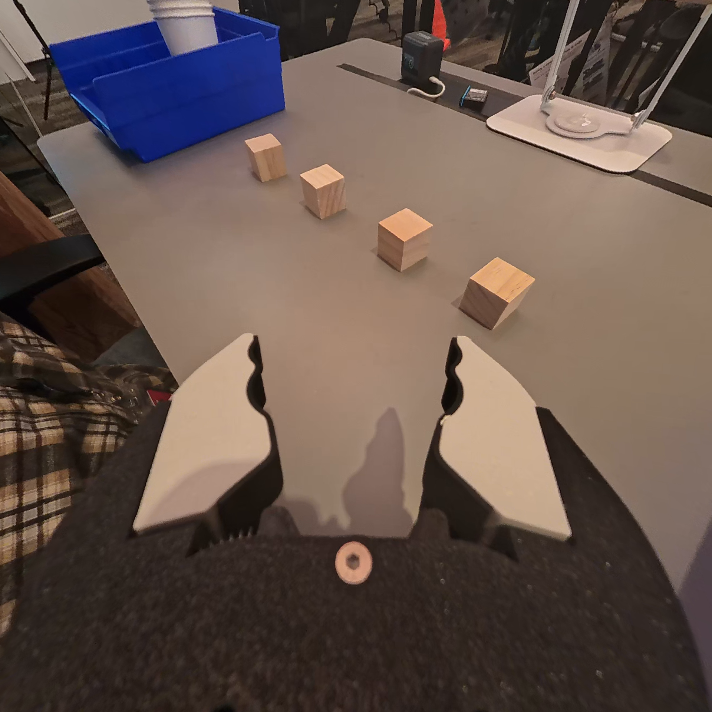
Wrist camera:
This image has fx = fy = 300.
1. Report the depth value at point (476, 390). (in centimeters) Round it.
Approximately 9 centimeters
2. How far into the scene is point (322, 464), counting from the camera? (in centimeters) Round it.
Approximately 22 centimeters
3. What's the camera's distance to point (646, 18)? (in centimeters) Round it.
Approximately 117 centimeters
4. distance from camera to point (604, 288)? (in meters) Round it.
Approximately 0.29 meters
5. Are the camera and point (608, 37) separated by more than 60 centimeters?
Yes
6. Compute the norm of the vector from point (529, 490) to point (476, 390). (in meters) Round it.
Approximately 0.03 meters
